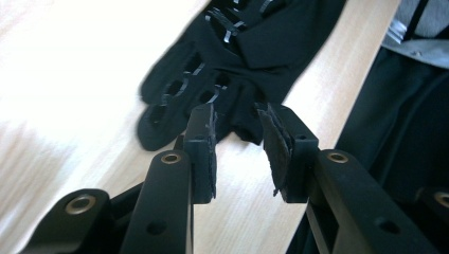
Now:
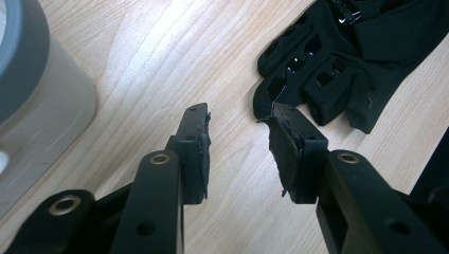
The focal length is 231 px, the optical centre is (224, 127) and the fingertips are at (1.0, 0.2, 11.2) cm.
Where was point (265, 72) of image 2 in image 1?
[148, 99]
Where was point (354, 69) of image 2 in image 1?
[240, 81]
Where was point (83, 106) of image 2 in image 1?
out of view
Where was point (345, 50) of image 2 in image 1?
[228, 63]
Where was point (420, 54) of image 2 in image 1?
[308, 54]
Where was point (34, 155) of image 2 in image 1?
out of view
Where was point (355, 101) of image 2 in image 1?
[238, 116]
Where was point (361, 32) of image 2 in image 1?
[245, 41]
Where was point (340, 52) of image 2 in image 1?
[223, 66]
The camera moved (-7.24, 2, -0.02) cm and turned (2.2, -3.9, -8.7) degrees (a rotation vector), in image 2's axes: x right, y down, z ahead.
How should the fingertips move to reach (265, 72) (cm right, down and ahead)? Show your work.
Same point in image 1: (148, 99)
Lens distortion: small
Corrected for the turn = (148, 99) rotated by (-2.2, 3.9, 8.7) degrees = (170, 99)
Disparity in x = 170 − 265 = -95 px
Pixels from centre = 170 − 224 = -54 px
Depth = (focal length × move right − pixels from centre × move ahead) / disparity = (231 × (-7.24) − (-54) × (-0.02)) / (-95) = (-1672.44 − 1.08) / (-95) = -1673.52 / (-95) = 17.6 cm
Right of the camera = (x − centre x) × depth / focal length = (265 − 224) × 17.6 / 231 = 3.1 cm
Down from the camera = (y − centre y) × depth / focal length = (72 − 127) × 17.6 / 231 = -4.2 cm
Offset = (right, down, depth) − fingertips = (3.1, -4.2, 17.6) − (1.0, 0.2, 11.2) = (2.1, -4.4, 6.4) cm
Would closing now pinch that exact spot? no
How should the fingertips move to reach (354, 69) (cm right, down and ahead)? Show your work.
Same point in image 1: (240, 81)
Lens distortion: small
Corrected for the turn = (240, 81) rotated by (-2.2, 3.9, 8.7) degrees = (262, 94)
Disparity in x = 262 − 354 = -92 px
Pixels from centre = 262 − 224 = 38 px
Depth = (focal length × move right − pixels from centre × move ahead) / disparity = (231 × (-7.24) − 38 × (-0.02)) / (-92) = (-1672.44 − (-0.76)) / (-92) = -1671.68 / (-92) = 18.2 cm
Right of the camera = (x − centre x) × depth / focal length = (354 − 224) × 18.2 / 231 = 10.2 cm
Down from the camera = (y − centre y) × depth / focal length = (69 − 127) × 18.2 / 231 = -4.6 cm
Offset = (right, down, depth) − fingertips = (10.2, -4.6, 18.2) − (1.0, 0.2, 11.2) = (9.2, -4.8, 7.0) cm
Would closing now pinch that exact spot? no
